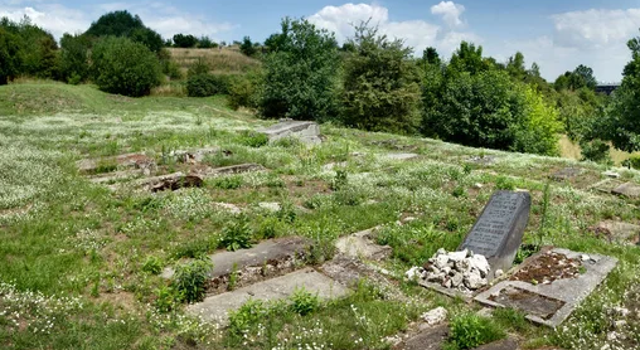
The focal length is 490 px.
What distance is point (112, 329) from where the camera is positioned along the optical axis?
5.22m

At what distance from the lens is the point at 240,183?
12340mm

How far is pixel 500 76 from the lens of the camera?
3070 cm

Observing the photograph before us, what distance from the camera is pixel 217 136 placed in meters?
19.9

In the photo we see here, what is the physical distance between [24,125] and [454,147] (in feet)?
61.1

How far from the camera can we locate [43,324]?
5.25m

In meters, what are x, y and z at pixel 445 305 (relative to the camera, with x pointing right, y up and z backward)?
(1.58, -1.64, -6.11)

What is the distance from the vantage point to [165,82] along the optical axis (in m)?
52.4

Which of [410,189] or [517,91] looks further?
[517,91]

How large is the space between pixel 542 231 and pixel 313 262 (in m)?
4.35

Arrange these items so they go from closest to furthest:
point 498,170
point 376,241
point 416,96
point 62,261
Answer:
point 62,261 → point 376,241 → point 498,170 → point 416,96

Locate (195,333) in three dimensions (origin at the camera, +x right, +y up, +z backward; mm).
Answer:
(-1311, -1673, -5220)

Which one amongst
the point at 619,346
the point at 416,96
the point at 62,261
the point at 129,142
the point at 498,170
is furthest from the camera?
the point at 416,96

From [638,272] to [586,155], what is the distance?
21716mm

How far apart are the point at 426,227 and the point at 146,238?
5.00 meters

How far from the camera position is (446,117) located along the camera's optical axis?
30985 mm

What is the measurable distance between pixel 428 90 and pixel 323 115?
28.9 feet

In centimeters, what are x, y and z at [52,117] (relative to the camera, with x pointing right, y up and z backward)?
(-1370, 294, -2534)

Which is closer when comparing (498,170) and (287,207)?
(287,207)

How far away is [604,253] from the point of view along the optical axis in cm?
777

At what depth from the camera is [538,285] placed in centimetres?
639

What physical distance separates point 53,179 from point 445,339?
1061 cm

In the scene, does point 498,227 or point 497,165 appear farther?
point 497,165
